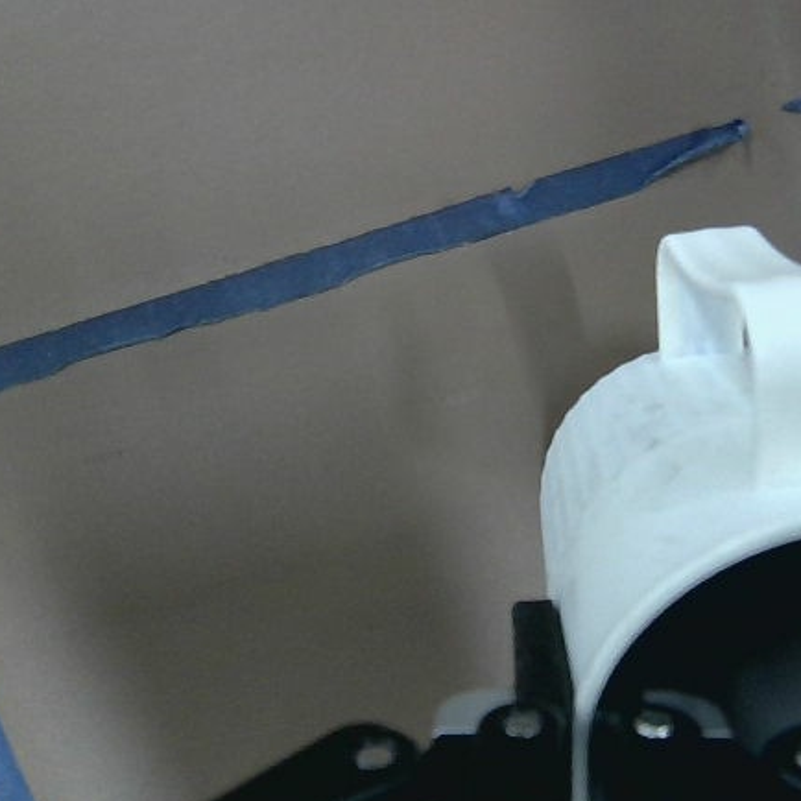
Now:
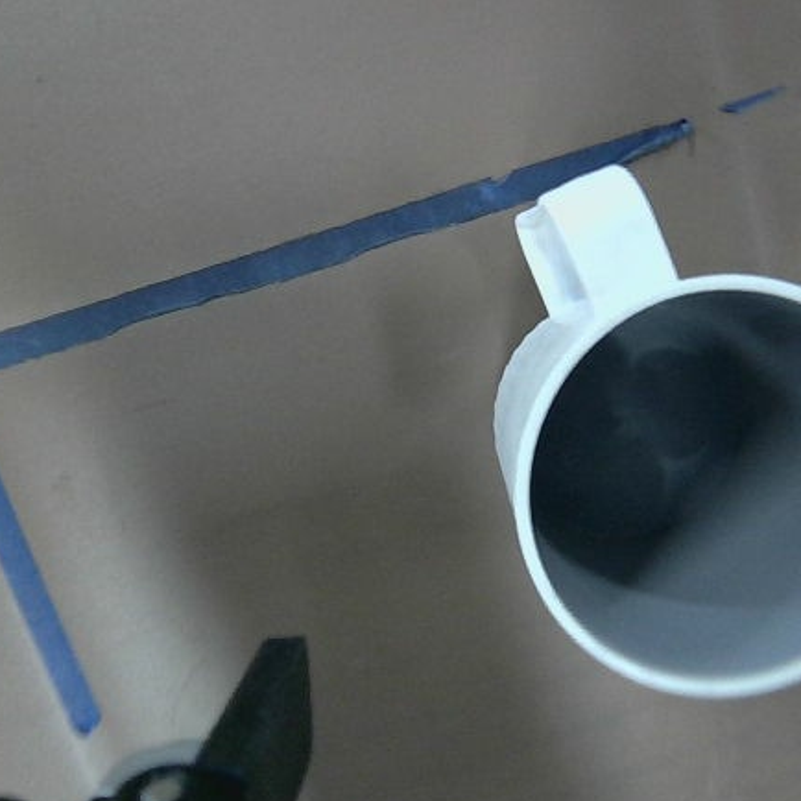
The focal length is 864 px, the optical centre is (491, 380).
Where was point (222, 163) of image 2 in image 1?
[190, 169]
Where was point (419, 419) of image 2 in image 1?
[424, 473]
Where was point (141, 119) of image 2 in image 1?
[93, 115]
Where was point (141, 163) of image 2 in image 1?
[92, 168]
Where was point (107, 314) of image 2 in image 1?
[52, 348]
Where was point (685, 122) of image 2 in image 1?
[740, 123]
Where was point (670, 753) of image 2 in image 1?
out of view
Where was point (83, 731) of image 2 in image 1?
out of view
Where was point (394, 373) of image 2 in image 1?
[394, 419]
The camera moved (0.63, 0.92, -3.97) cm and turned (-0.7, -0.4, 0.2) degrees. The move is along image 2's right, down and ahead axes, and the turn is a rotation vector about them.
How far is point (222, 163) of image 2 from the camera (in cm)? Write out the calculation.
Match in image 1: (190, 169)
Lens distortion: small
Corrected for the turn = (190, 169) rotated by (0.7, 0.4, -0.2) degrees = (195, 159)
Parallax in x = 195 - 222 = -27 px
Pixels from centre = 195 - 491 = -296 px
Depth = (focal length * move right - pixels from centre * move ahead) / parallax = (864 * 0.63 - (-296) * (-3.97)) / (-27) = (544.32 - 1175.12) / (-27) = -630.8 / (-27) = 23.4 cm
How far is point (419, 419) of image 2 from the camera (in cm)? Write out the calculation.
Match in image 1: (424, 473)
Lens distortion: small
Corrected for the turn = (424, 473) rotated by (0.7, 0.4, -0.2) degrees = (430, 463)
Parallax in y = 463 - 419 = 44 px
Pixels from centre = 463 - 380 = 83 px
Depth = (focal length * move down - pixels from centre * move ahead) / parallax = (864 * 0.92 - 83 * (-3.97)) / 44 = (794.88 - (-329.51)) / 44 = 1124.39 / 44 = 25.6 cm
